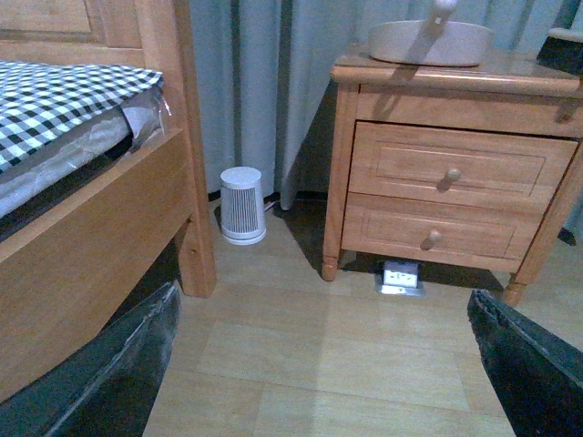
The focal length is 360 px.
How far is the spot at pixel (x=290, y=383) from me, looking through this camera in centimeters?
65.5 centimetres
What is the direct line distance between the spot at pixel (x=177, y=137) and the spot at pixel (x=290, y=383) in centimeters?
47.1 centimetres
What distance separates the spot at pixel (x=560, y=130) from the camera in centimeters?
61.1 centimetres
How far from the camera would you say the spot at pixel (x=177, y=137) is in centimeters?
58.3 centimetres
